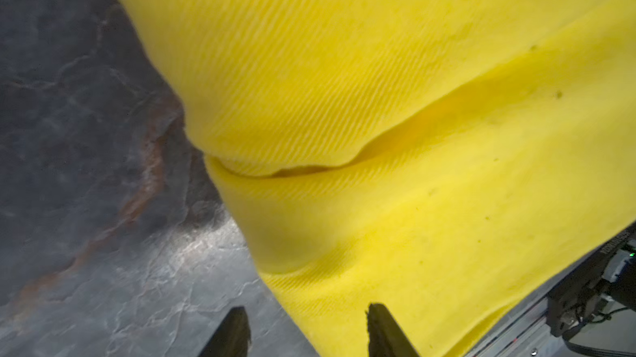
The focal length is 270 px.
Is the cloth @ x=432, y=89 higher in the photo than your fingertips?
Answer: Yes
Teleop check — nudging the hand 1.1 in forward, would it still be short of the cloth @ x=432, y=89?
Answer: No
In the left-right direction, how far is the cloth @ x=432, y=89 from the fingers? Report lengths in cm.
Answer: Right 3.5 cm
